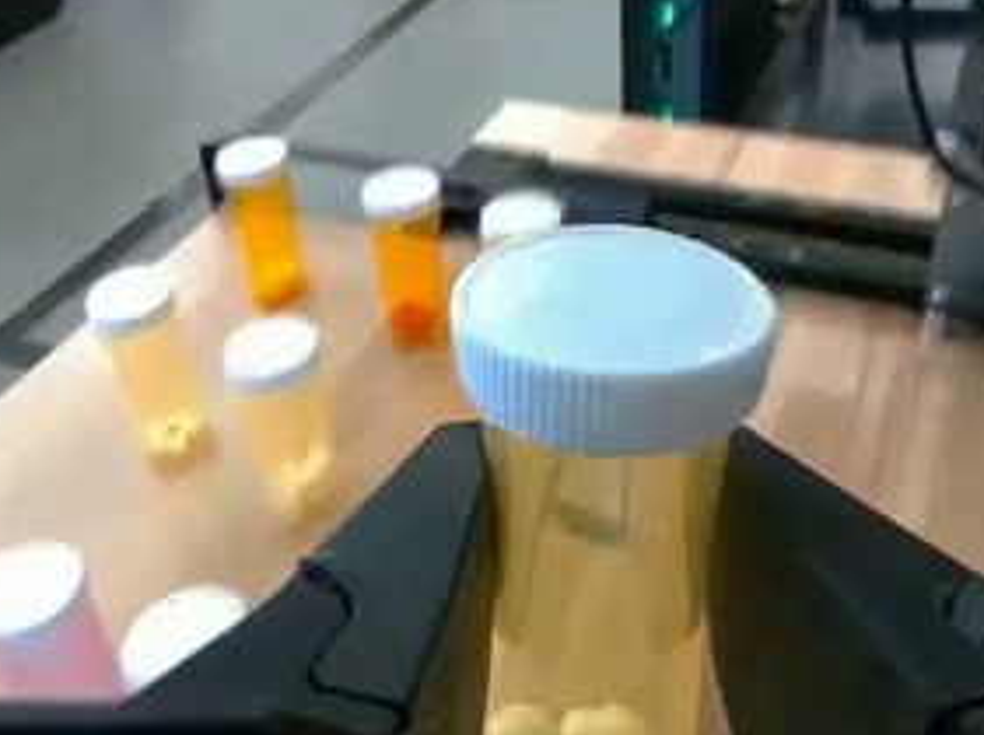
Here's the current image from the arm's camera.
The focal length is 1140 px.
<question>Suppose a person claims the ribbed white cap at x=611, y=316 is farther from the lens than the yellow bottle at x=134, y=295. Is that person right or wrong?</question>
<answer>wrong</answer>
<question>If a photographer sorted just the yellow bottle at x=134, y=295 and the ribbed white cap at x=611, y=316 into near and far layers, would the yellow bottle at x=134, y=295 go in the foreground or the background?</question>
<answer>the background</answer>
<question>From the camera's view, does putting your hand on the left side of the ribbed white cap at x=611, y=316 and pushing move the ribbed white cap at x=611, y=316 toward the yellow bottle at x=134, y=295?</question>
<answer>no</answer>
<question>Does nudging the yellow bottle at x=134, y=295 on its right side, as the camera sees it, move it closer or farther, relative to the ribbed white cap at x=611, y=316?</question>
<answer>farther</answer>
